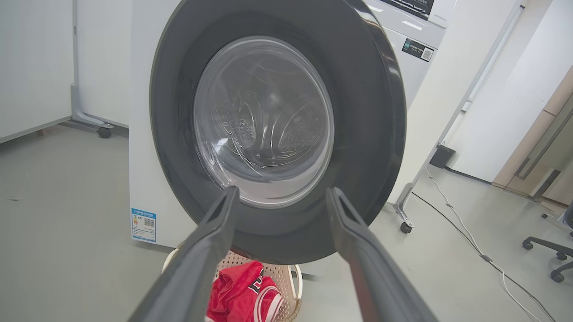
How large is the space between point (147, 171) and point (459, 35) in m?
1.254

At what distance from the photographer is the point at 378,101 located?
0.256m

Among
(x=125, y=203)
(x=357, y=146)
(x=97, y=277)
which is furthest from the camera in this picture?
(x=125, y=203)

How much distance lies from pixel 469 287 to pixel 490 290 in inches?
5.21

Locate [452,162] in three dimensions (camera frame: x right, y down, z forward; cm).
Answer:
(236.9, -16.7, 311.3)

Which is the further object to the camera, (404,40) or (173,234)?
(173,234)

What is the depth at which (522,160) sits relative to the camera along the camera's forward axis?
3.045 meters

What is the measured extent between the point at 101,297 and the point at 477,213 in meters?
2.492

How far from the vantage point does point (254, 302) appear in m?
0.476

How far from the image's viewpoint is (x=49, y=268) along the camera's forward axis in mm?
486

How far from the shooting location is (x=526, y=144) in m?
2.943

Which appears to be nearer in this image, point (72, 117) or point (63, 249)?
point (63, 249)

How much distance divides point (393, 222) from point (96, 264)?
1.304m

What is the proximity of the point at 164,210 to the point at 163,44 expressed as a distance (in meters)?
0.389

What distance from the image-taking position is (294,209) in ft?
1.199

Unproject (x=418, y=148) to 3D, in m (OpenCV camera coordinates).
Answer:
(0.675, -0.131, 1.124)

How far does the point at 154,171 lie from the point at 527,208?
4019mm

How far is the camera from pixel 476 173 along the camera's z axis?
3165 millimetres

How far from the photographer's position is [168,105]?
428 millimetres

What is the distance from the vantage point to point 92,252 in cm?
56.0

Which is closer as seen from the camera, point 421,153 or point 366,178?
point 366,178

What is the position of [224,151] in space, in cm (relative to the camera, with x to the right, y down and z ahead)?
(-15.0, -5.1, 51.0)

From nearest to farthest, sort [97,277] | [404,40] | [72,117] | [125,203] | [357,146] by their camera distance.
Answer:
[357,146] < [404,40] < [97,277] < [125,203] < [72,117]
